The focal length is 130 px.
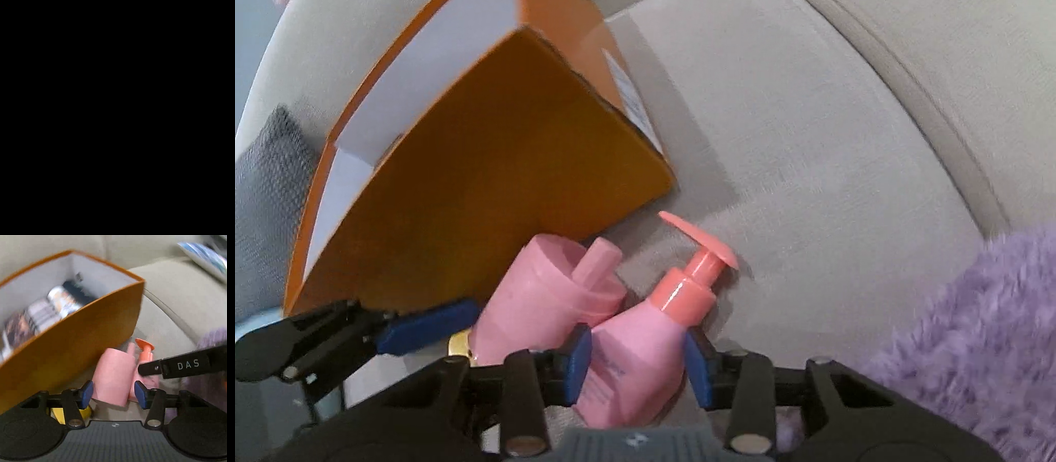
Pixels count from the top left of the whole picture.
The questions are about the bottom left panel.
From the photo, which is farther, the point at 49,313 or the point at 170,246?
the point at 170,246

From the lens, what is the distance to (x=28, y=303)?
239 mm

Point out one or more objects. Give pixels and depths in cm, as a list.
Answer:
- orange box (71, 343): 13.3 cm
- pink cup (115, 376): 15.5 cm

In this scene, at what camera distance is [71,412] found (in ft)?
0.224

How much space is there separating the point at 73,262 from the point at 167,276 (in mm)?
299

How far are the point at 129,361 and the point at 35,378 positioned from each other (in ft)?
0.376

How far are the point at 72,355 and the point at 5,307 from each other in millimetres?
212

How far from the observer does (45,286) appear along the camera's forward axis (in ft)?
0.801

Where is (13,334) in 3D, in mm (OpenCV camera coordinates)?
(-199, -30, 206)

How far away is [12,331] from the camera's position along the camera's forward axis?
209mm

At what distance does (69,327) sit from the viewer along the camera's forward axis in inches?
4.50

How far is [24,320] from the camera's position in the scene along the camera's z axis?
0.734 ft

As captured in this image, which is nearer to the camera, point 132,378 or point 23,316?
point 132,378

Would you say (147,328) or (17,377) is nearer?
(17,377)

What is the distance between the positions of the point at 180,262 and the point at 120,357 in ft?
1.829

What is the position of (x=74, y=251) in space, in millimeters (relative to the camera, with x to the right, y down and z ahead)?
(-80, -199, 210)

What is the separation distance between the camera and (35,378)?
0.125m

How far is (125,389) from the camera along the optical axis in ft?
0.511
